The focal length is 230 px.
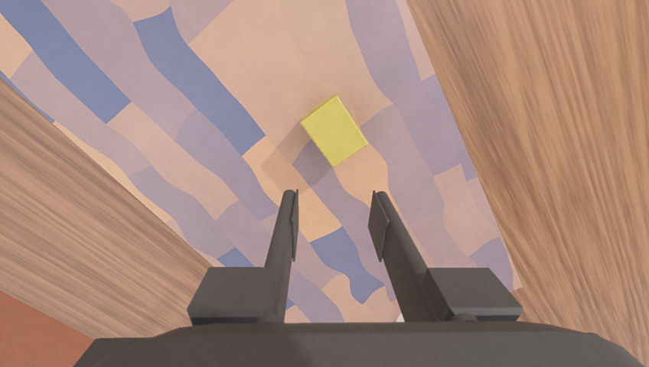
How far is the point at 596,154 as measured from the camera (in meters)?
0.23

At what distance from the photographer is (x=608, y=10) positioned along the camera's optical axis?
180mm

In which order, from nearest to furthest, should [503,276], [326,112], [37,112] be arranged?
[326,112] → [37,112] → [503,276]

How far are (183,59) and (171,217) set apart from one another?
0.15m

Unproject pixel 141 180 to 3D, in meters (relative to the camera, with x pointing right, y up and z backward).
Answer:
(-0.174, 0.003, -0.223)

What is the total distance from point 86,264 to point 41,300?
9.2 cm

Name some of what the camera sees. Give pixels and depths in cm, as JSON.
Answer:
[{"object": "block", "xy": [334, 131], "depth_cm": 17.4}]

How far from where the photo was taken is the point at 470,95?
20.2 centimetres

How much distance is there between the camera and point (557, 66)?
19.5cm

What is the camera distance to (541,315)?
32.1cm

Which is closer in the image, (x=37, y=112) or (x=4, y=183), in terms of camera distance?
(x=37, y=112)

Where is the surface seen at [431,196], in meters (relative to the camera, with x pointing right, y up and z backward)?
(0.109, -0.014, -0.239)

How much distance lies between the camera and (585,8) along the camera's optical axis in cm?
17.9

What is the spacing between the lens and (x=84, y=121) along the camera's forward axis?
200 millimetres

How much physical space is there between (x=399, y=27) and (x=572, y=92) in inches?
6.47

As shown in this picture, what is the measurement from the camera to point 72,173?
0.22 m

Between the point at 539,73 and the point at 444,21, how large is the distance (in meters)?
0.10

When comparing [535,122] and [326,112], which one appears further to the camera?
[535,122]
